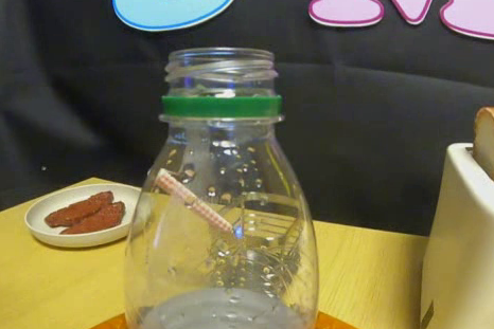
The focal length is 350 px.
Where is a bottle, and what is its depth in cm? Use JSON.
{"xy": [221, 251], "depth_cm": 8.8}
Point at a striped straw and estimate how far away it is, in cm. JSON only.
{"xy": [169, 182], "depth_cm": 9.3}
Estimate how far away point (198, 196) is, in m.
0.090
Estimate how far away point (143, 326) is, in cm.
9.5
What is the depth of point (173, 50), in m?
0.577
